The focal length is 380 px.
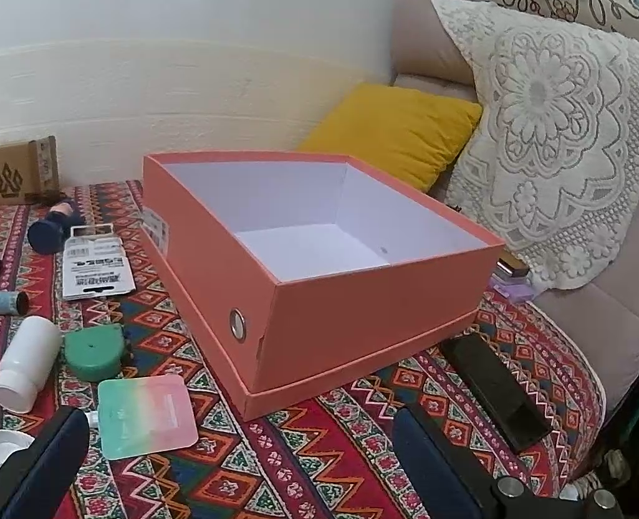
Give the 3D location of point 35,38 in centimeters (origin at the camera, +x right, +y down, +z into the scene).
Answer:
(-51.5, -46.5, 50.7)

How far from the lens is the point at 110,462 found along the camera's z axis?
21.4 cm

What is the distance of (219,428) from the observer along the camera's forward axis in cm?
27.1

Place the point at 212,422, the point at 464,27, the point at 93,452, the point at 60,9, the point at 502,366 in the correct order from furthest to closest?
the point at 464,27 > the point at 60,9 > the point at 502,366 > the point at 212,422 > the point at 93,452

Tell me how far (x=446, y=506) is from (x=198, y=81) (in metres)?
0.86

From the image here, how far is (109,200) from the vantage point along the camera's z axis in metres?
0.60

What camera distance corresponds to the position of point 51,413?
0.23 meters

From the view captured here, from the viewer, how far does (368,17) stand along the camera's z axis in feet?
2.96

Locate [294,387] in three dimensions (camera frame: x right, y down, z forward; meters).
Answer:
(-0.018, 0.101, 0.293)

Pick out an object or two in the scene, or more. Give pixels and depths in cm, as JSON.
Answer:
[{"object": "pastel pouch", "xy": [146, 418], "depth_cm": 24.6}, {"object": "black phone-like slab", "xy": [495, 389], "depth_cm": 38.9}, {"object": "white bottle", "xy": [28, 362], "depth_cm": 23.3}, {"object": "green round case", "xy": [97, 354], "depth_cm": 28.0}, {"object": "open salmon box", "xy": [374, 308], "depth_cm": 30.3}]

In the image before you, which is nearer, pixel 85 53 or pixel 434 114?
pixel 85 53

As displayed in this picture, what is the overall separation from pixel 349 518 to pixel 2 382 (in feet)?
0.93

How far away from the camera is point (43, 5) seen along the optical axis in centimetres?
48.4

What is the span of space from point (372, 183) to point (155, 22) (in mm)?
553

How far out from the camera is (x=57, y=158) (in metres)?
0.60

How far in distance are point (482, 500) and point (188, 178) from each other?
48.8cm

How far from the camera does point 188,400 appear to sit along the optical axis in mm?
266

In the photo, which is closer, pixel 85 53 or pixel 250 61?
pixel 85 53
